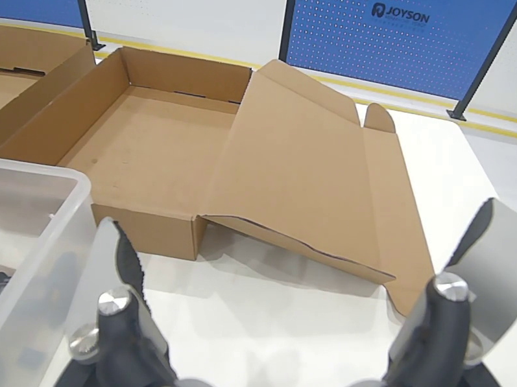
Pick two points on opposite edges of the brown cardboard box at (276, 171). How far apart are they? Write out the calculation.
Physical size ≈ 48.2 cm
Opposite edges: (36, 114), (415, 205)
Size in pixels = √((415 - 36)² + (205 - 114)²) = 390 px
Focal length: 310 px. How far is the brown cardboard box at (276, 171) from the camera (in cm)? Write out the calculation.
Depth = focal length × physical size / size in pixels = 310 × 48.2 / 390 = 38.3 cm
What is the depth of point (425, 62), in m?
2.280
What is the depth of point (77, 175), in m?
0.246
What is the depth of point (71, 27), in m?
2.324
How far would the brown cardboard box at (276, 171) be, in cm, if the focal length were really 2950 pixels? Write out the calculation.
Depth = focal length × physical size / size in pixels = 2950 × 48.2 / 390 = 364.6 cm
